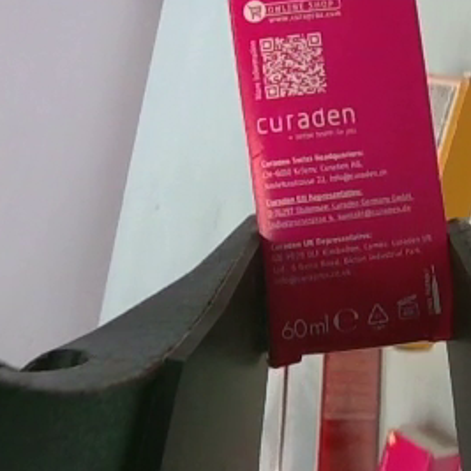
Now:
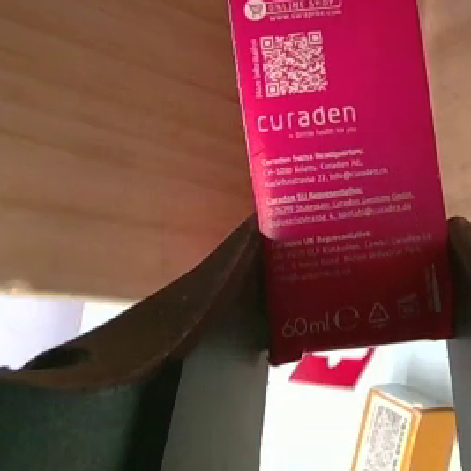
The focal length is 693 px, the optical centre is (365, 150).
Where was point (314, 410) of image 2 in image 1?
hidden
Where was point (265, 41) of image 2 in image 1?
moved
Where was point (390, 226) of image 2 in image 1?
moved
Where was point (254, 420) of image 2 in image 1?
on the gripper
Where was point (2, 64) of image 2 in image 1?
out of view
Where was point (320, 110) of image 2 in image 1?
moved
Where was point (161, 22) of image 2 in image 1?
out of view
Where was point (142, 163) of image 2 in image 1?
out of view
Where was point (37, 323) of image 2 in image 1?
[97, 123]
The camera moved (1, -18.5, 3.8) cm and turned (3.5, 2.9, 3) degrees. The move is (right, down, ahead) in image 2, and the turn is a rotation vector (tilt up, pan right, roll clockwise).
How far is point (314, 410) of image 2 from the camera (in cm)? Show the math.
In image 1: hidden, so can't triangulate
Depth by eye ~ 54.8 cm
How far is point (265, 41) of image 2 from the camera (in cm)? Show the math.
In image 1: it moved, so can't triangulate
Depth by eye ~ 13.0 cm
